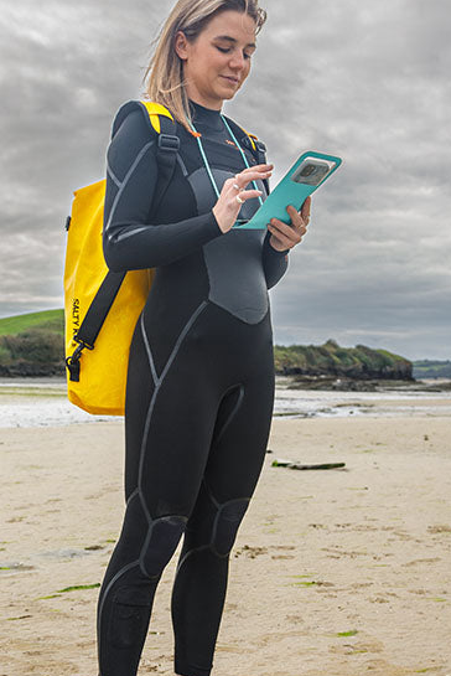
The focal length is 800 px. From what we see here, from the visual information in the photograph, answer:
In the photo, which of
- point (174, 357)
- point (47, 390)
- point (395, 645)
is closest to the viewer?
point (174, 357)

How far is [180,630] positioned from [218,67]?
6.00 feet

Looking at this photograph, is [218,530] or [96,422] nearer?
[218,530]

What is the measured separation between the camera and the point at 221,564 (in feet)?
8.47

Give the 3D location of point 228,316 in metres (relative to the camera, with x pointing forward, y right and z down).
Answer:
(2.46, 0.01, -0.06)

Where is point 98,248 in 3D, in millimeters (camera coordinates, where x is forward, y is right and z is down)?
(2618, -411, -285)

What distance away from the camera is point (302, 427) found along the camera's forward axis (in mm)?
14821

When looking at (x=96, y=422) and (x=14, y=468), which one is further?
(x=96, y=422)

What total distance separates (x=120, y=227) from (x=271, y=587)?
3040 millimetres

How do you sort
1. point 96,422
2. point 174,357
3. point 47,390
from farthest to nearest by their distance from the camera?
point 47,390, point 96,422, point 174,357

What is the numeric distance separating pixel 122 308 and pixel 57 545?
370 cm

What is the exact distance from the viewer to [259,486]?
8207 mm

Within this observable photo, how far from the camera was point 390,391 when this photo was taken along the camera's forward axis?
40.4 meters

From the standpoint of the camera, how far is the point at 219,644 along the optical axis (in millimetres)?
3766

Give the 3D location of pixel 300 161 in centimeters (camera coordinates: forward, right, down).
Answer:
(223, 20, -48)

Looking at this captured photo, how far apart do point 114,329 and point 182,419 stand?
41 centimetres

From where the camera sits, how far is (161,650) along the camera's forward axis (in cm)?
382

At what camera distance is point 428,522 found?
21.0 feet

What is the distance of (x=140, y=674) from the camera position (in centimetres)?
346

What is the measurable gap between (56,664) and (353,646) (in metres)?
1.38

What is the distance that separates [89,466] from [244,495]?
23.7 feet

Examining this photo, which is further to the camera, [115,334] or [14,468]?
[14,468]

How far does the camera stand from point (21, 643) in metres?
3.77
